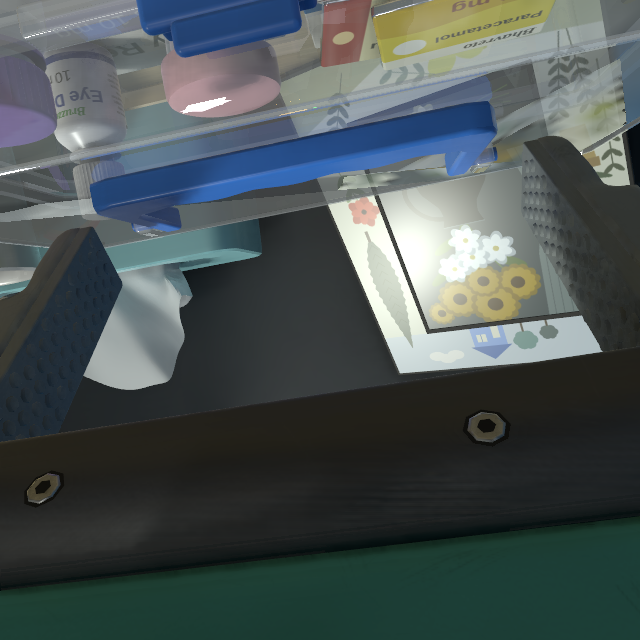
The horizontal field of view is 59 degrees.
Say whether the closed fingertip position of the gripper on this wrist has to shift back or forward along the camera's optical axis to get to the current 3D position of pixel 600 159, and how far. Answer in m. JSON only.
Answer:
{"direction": "forward", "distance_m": 0.154}

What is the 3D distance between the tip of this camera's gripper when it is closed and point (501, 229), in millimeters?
230

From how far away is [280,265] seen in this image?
46.3 cm

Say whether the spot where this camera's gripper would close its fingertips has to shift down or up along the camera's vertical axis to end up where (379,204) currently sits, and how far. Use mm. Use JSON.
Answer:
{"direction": "up", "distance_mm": 48}

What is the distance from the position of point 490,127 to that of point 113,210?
0.088 metres

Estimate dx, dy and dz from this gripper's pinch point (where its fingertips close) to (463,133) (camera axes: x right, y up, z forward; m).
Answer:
(0.034, 0.013, -0.029)

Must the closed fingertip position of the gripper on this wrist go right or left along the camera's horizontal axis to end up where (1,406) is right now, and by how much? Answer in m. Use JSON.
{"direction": "left", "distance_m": 0.055}

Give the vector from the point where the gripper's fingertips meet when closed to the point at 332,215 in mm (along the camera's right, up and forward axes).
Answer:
(12, 44, 237)

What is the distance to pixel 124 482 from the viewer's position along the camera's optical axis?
2.52 inches

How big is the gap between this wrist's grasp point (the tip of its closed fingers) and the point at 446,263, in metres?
0.242

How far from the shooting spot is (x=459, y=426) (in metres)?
0.061

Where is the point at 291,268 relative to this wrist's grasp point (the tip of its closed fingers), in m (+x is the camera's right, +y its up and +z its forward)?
(-0.020, 0.015, 0.312)

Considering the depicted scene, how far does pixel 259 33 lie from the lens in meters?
0.094

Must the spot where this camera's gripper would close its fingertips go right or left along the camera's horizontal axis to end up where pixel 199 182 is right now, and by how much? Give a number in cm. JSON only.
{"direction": "left", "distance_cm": 2.3}

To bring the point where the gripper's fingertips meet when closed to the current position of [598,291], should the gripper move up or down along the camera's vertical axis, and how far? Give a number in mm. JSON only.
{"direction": "down", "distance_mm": 22}

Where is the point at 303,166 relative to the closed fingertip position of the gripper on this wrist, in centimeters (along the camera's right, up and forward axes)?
(0.0, 0.7, -2.5)

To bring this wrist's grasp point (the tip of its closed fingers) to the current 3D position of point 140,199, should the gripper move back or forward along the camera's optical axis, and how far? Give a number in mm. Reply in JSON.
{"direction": "back", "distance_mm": 21}

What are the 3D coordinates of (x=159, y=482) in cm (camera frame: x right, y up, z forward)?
(-1.8, -1.8, 6.3)
